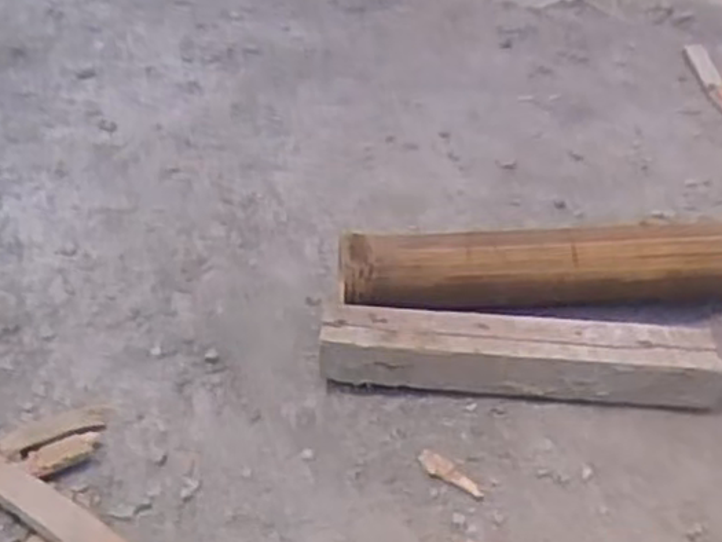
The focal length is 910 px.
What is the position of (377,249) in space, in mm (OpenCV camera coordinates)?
(13, -17, 719)

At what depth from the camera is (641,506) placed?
60.5 centimetres

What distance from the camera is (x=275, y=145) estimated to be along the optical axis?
0.983 m

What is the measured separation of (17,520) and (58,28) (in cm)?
80.2

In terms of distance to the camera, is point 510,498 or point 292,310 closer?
point 510,498

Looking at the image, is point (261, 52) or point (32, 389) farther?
point (261, 52)

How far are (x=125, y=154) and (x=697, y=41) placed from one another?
77.1 cm

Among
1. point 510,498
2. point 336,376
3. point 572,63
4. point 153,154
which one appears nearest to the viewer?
point 510,498

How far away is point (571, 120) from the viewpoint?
1033 millimetres

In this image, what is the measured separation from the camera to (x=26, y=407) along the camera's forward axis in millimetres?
673

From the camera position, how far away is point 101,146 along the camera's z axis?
987mm

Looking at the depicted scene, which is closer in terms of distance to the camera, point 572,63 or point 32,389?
point 32,389

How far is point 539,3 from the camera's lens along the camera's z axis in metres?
1.313

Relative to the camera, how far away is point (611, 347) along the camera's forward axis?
67.0 cm

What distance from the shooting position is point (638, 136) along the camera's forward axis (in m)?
1.003

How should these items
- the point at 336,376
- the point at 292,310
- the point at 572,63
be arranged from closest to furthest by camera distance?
the point at 336,376
the point at 292,310
the point at 572,63

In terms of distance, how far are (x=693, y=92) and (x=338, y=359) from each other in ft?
2.186

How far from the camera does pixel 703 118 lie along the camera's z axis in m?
1.051

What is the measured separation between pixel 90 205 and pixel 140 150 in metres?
0.115

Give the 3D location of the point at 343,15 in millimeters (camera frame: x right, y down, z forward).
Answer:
(-25, -358, 1286)

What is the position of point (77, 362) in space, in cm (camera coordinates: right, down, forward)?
(-22.0, 7.1, 71.3)

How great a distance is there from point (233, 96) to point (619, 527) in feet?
2.252

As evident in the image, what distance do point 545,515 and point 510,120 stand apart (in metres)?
0.544
